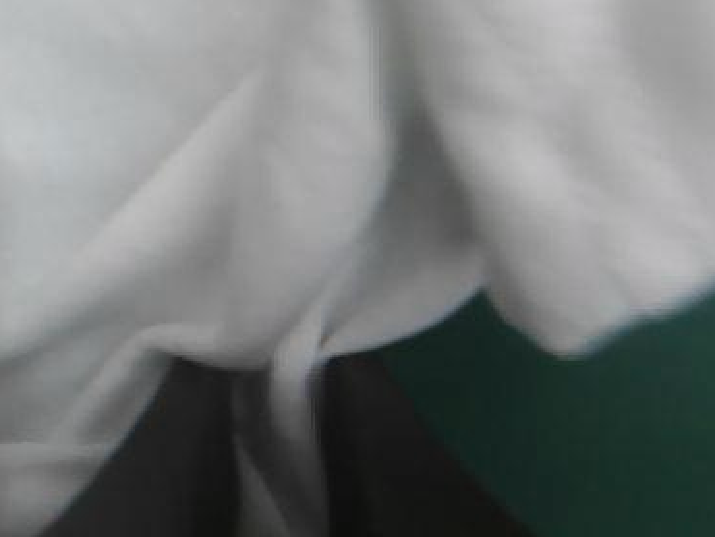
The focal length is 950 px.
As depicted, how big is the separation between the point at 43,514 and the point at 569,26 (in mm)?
85

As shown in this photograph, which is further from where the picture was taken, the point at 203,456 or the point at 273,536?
the point at 273,536

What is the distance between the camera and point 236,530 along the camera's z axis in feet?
0.388

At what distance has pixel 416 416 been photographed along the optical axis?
102mm

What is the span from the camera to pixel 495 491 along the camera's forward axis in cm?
12.3

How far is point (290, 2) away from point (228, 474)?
53 mm

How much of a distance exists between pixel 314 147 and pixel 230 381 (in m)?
0.030

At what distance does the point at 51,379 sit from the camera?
0.118 metres

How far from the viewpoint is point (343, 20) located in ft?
0.323

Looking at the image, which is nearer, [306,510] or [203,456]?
[203,456]

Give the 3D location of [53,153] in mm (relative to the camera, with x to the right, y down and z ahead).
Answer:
(-36, -13, 108)

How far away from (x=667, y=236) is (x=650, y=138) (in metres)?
0.011

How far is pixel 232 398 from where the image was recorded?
0.117 meters

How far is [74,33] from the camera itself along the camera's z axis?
105mm

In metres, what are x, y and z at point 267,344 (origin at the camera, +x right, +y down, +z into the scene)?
(-0.010, 0.009, 0.112)

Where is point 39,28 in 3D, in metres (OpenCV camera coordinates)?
(-0.036, -0.027, 0.105)

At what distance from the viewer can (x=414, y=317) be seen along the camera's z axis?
11.4cm

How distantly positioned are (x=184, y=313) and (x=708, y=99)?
64 millimetres

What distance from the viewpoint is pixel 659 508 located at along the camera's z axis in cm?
12.5

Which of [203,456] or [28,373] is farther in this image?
[28,373]

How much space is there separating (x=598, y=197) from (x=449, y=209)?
0.053ft
